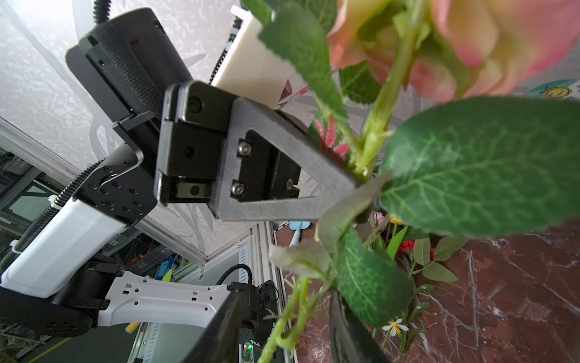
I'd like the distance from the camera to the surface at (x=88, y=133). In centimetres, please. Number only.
49.2
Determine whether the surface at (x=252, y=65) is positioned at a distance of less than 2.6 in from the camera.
no
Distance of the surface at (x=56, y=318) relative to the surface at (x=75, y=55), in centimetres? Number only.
30.7
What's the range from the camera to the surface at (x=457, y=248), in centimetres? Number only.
37.8
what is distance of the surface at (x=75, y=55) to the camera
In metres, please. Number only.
0.141
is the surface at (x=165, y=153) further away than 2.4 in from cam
yes
